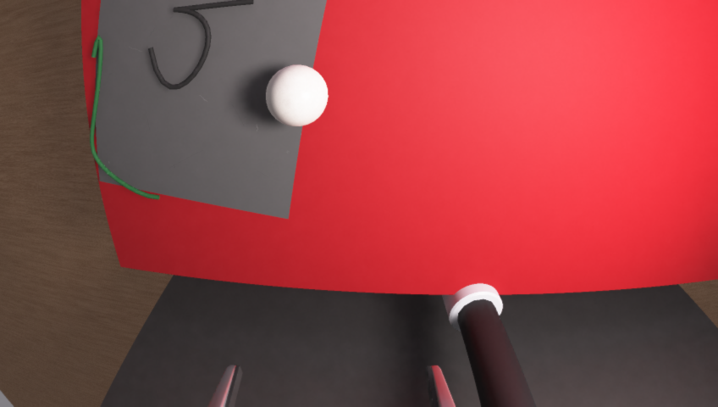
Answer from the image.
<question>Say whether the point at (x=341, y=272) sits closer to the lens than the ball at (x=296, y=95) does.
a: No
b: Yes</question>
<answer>a</answer>
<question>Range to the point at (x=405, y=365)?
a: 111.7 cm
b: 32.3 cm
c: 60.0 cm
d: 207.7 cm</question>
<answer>c</answer>
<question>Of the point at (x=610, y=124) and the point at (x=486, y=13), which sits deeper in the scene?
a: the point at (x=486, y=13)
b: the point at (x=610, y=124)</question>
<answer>b</answer>
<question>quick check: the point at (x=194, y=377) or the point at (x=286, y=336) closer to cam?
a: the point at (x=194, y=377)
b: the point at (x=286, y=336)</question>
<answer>a</answer>
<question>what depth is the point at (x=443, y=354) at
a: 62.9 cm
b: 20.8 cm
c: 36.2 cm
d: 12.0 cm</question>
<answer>a</answer>
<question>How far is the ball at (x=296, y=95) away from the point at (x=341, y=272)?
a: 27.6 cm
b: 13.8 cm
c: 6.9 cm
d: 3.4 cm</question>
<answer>a</answer>
